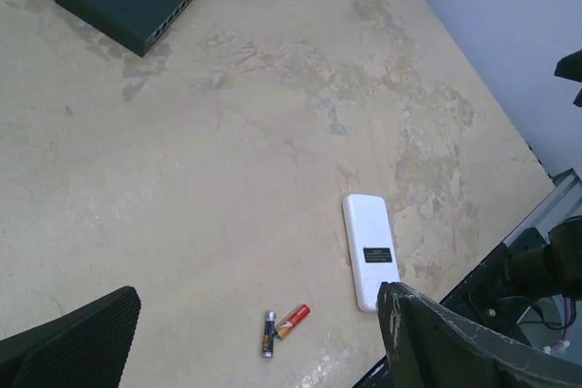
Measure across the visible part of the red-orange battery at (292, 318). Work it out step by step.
Actual span ~ 4.2 cm
Edge pixels: (276, 335), (306, 305)
Span in pixels = sqrt((306 - 276)**2 + (335 - 305)**2) = 42 px
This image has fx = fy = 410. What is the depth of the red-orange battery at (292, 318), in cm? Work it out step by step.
Depth = focal length * actual span / span in pixels = 410 * 4.2 / 42 = 41.0 cm
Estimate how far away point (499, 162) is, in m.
0.635
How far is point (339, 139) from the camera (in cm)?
51.0
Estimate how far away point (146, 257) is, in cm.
36.3
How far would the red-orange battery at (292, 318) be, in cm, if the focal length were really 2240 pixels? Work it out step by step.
Depth = focal length * actual span / span in pixels = 2240 * 4.2 / 42 = 224.0 cm
